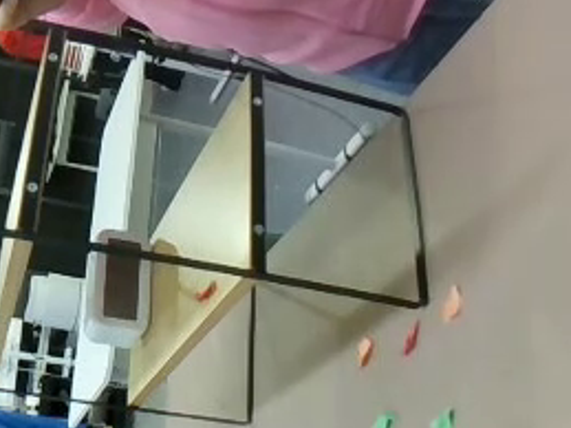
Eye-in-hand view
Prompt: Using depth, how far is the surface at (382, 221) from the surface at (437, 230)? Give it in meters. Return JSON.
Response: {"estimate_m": 0.108}

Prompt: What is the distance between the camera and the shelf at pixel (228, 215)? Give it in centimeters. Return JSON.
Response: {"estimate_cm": 66.1}

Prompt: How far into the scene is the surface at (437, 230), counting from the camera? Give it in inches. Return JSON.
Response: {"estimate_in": 26.5}

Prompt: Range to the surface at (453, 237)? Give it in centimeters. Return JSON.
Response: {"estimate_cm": 64.8}

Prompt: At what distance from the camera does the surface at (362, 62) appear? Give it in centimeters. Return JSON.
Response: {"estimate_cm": 90.0}

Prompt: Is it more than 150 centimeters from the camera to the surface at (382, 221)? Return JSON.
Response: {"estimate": false}

